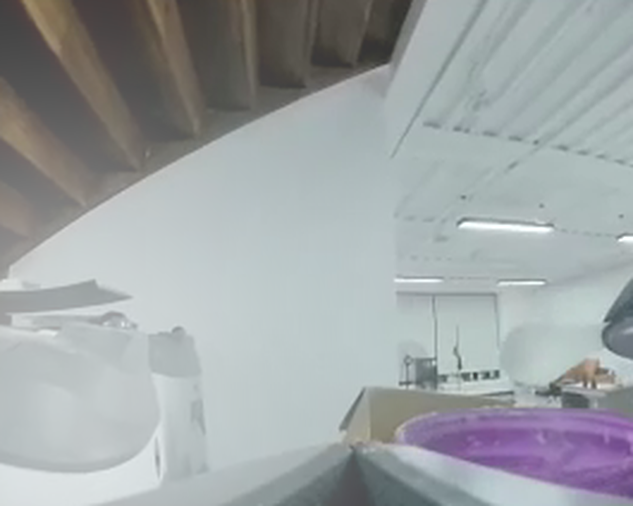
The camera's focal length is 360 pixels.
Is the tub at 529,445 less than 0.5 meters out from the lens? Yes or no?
yes

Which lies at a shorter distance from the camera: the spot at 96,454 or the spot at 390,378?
the spot at 96,454

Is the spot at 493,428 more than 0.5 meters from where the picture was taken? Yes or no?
no

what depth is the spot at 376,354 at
about 1.574 meters

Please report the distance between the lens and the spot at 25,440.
about 0.204 meters

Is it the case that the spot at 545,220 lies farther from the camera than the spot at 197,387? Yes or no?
yes

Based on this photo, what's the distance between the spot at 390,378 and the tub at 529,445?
about 1.405 meters

